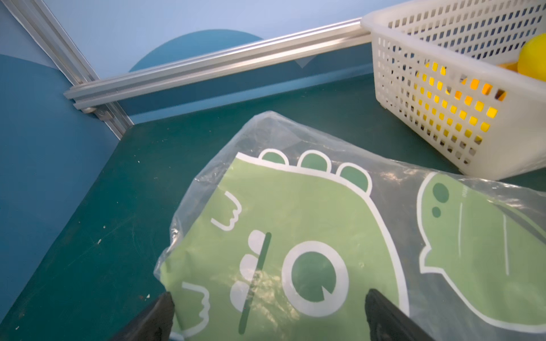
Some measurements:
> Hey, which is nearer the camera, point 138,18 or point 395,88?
Point 395,88.
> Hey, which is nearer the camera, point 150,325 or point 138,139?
Point 150,325.
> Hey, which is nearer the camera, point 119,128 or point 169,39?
Point 169,39.
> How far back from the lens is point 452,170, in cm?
19.9 centimeters.
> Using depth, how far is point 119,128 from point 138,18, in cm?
19.6 centimeters.
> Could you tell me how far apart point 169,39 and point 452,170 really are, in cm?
45.8 centimeters.
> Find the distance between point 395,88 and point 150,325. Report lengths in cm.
30.9 centimeters.
